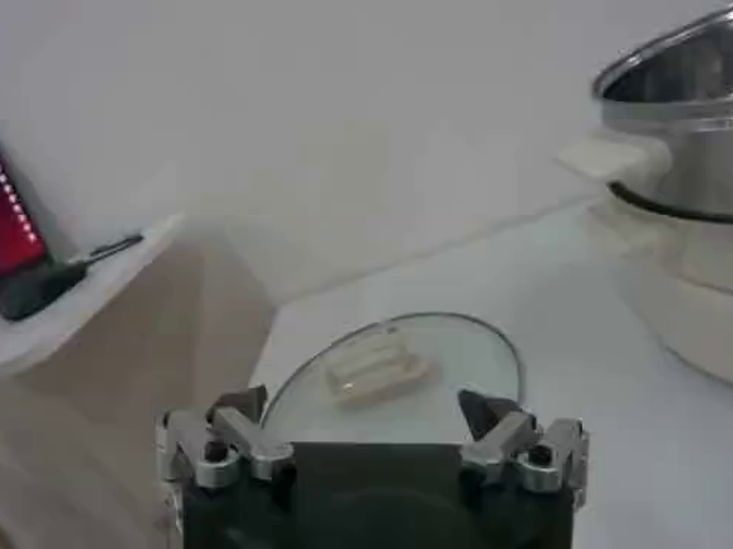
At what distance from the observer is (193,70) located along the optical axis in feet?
2.284

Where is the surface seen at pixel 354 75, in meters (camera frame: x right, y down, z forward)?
(-0.017, -0.276, 0.682)

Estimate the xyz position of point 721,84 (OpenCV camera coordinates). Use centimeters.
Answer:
(30.6, -16.5, 44.0)

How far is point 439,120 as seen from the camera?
0.698 meters

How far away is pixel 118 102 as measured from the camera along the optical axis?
0.724m

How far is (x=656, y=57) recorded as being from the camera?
1.427 feet

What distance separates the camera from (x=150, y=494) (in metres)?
1.098

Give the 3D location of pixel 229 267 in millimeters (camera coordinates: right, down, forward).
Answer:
(-236, -12, 831)

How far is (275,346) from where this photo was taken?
716mm

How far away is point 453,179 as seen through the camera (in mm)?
733

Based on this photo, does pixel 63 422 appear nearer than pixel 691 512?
No

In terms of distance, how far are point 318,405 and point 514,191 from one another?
422mm

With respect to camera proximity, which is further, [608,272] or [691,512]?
[608,272]

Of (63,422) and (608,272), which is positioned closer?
(608,272)

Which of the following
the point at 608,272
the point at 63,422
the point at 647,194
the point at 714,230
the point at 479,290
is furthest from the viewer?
the point at 63,422

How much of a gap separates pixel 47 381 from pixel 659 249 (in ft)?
3.573

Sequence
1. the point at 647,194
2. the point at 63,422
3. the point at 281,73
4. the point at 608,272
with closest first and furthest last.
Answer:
the point at 647,194 → the point at 608,272 → the point at 281,73 → the point at 63,422

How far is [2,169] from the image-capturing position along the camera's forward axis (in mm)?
763

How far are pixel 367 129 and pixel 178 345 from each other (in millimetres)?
534

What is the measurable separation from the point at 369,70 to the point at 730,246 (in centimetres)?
50.8

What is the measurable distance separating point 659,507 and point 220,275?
0.695m

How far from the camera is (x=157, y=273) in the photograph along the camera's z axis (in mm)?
848

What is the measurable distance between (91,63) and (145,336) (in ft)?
1.563
